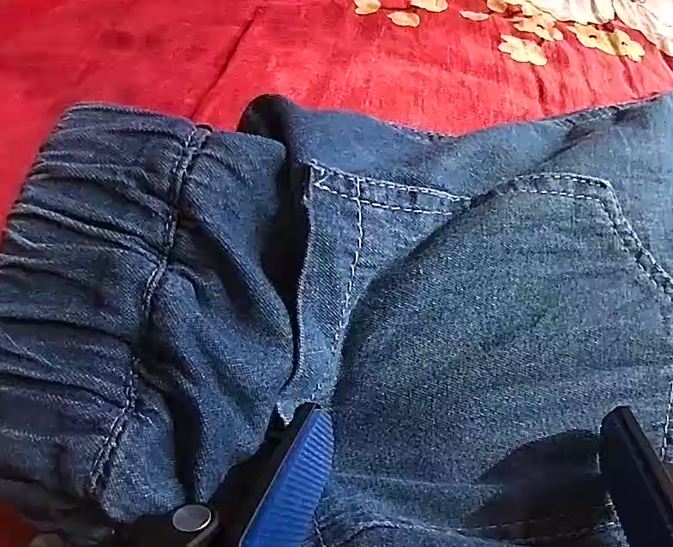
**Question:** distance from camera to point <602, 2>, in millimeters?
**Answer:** Looks like 257 millimeters.

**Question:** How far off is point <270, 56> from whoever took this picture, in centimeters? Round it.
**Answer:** 20 centimeters.

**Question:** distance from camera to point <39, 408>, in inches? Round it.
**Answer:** 4 inches or so.

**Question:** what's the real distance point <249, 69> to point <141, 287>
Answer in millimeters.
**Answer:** 124 millimeters or so.

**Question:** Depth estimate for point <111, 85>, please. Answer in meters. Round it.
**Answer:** Around 0.19 meters.

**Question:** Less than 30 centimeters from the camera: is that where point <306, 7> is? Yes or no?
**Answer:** yes

